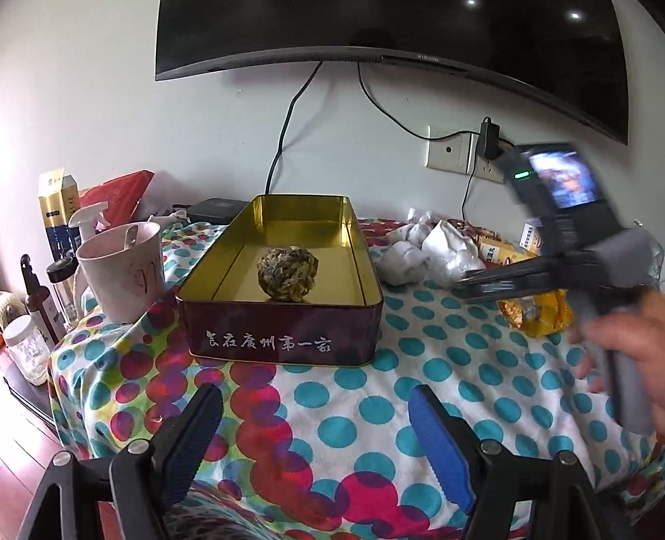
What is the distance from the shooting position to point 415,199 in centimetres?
55.9

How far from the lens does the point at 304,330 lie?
201 mm

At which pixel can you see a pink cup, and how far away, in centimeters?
(123, 272), 21.8 centimeters

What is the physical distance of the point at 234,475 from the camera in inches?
5.10

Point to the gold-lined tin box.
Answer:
(281,341)

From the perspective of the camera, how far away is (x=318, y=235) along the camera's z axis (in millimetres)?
459

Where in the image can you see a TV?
(391, 23)

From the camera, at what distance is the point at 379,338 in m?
0.250

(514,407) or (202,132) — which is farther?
(202,132)

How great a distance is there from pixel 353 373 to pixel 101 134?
825mm

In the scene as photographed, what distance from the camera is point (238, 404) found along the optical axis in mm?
176

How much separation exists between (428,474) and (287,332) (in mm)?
134

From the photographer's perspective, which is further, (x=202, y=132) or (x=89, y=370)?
(x=202, y=132)

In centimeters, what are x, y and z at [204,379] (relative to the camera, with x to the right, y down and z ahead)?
(-9.5, 8.0, 19.2)

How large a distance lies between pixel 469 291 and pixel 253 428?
0.183 meters

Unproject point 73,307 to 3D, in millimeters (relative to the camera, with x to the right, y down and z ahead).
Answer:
(-516, 58, 418)

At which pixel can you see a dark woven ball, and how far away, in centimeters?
(287,274), 25.7 centimeters

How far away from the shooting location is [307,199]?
491mm

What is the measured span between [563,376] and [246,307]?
0.290 m

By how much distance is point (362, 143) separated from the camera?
52.4 centimetres

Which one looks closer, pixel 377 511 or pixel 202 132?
pixel 377 511
